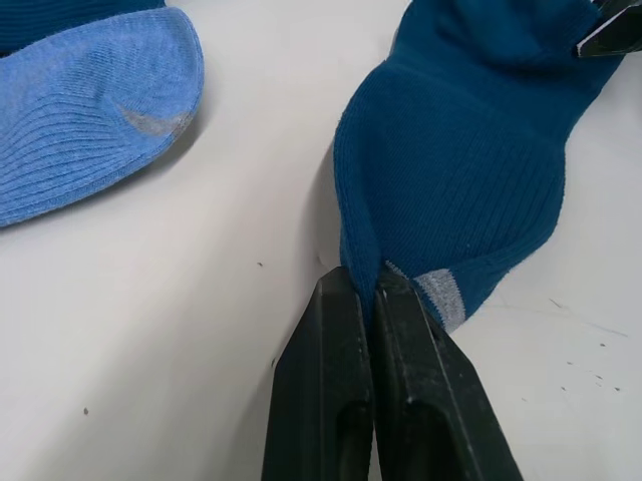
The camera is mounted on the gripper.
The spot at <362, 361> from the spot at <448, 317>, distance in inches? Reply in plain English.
The distance from the spot at <362, 361> to the spot at <448, 317> is 1.7 inches.
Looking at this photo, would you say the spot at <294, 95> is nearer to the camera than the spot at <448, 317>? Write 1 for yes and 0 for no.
0
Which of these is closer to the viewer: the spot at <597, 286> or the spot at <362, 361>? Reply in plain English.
Of the spot at <597, 286> and the spot at <362, 361>, nearest the camera position is the spot at <362, 361>.
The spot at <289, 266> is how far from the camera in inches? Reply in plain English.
The scene depth at the spot at <289, 266> is 4.5 inches.
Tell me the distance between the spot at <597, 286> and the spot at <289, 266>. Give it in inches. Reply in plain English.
A string stretched from the spot at <597, 286> to the spot at <289, 266> would measure 3.7 inches.
